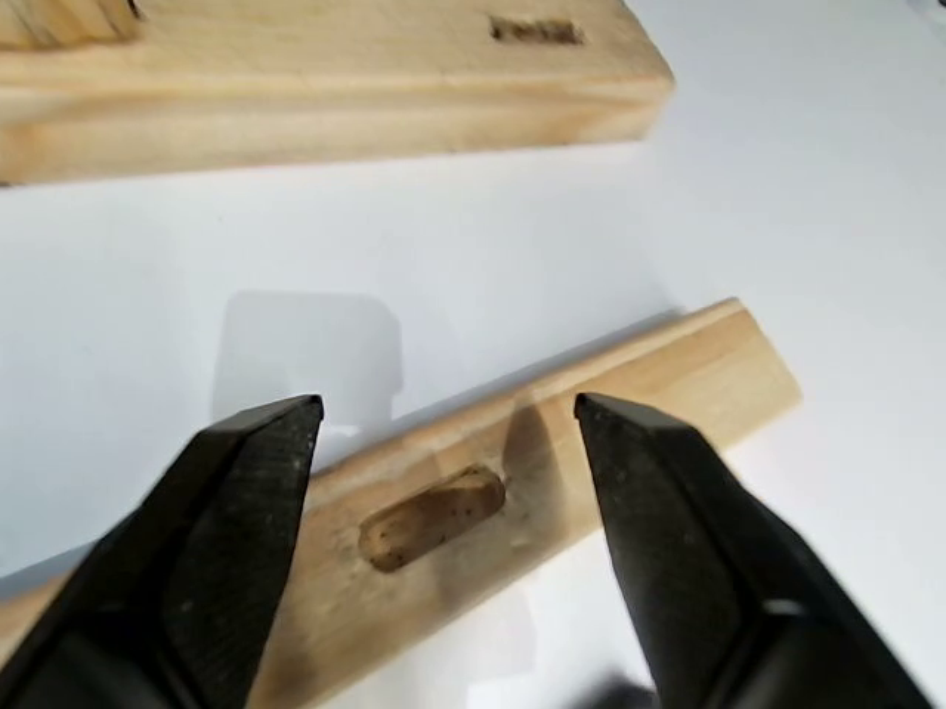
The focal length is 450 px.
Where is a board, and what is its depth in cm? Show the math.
Location: (494, 476)
Edges: (445, 419), (535, 566)
Size in pixels = √((535 − 445)² + (566 − 419)²) = 172 px
Physical size ≈ 4.1 cm
Depth = focal length × physical size ÷ size in pixels = 450 × 4.1 ÷ 172 = 10.7 cm
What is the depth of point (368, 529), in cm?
10.0
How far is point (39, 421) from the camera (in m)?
0.11
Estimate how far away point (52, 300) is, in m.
0.12
